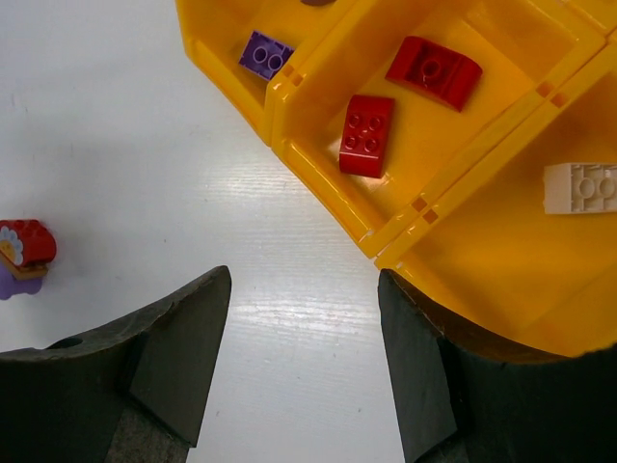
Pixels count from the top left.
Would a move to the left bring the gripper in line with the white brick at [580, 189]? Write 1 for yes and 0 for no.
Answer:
0
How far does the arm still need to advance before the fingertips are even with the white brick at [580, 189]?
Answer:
93 mm
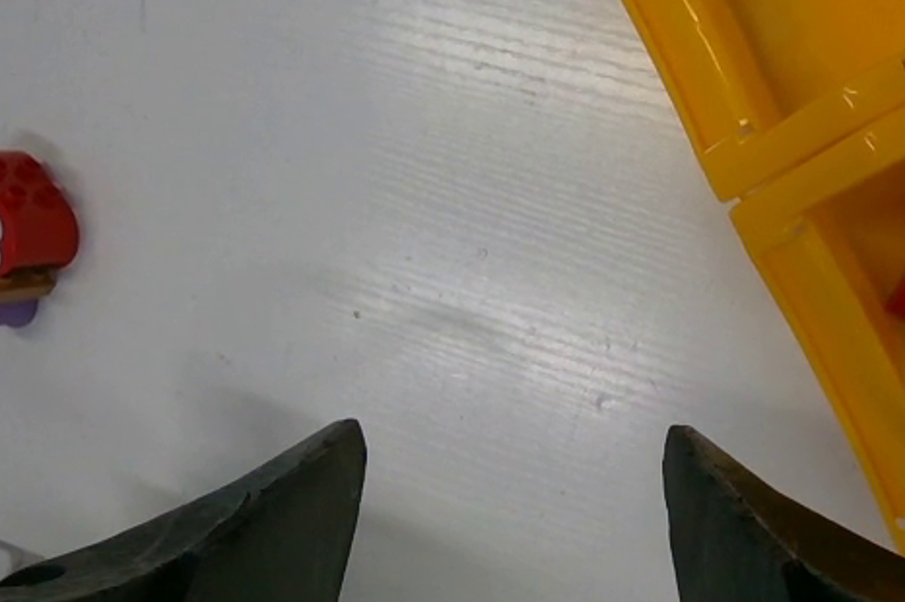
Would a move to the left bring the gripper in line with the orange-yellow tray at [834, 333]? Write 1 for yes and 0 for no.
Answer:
0
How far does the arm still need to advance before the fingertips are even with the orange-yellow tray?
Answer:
54 mm
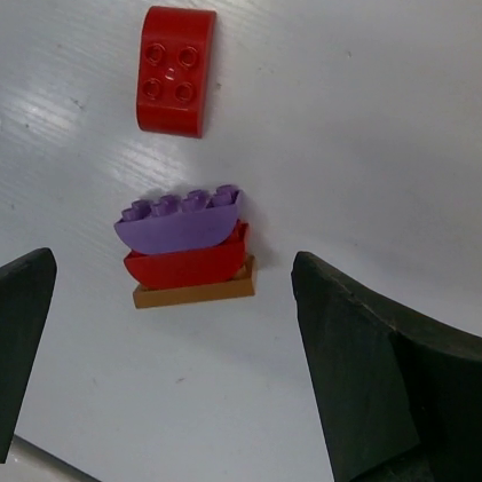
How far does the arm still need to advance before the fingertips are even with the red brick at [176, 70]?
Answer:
103 mm
